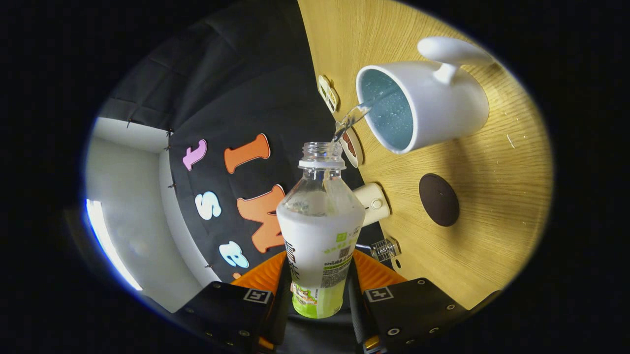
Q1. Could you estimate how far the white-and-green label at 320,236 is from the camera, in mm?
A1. 84 millimetres.

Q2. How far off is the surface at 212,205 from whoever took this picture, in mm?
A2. 814 millimetres.

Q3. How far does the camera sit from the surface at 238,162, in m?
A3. 0.776 metres.

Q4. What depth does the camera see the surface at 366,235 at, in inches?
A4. 27.8 inches.

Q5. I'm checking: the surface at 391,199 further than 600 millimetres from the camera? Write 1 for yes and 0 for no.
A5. 0

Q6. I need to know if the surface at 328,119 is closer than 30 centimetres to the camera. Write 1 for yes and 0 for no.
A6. 0

